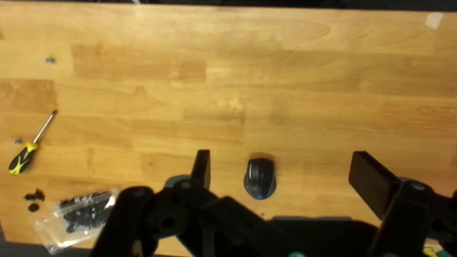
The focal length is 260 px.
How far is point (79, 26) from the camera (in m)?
0.503
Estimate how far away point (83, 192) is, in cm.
63.8
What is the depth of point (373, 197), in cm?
13.5
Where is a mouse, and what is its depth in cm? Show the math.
Location: (260, 177)
Opposite edges: (260, 157), (260, 199)
Size in pixels = 199 - 157 = 42 px
Physical size ≈ 8.9 cm
Distance = focal length × physical size / size in pixels = 260 × 8.9 / 42 = 55.1 cm
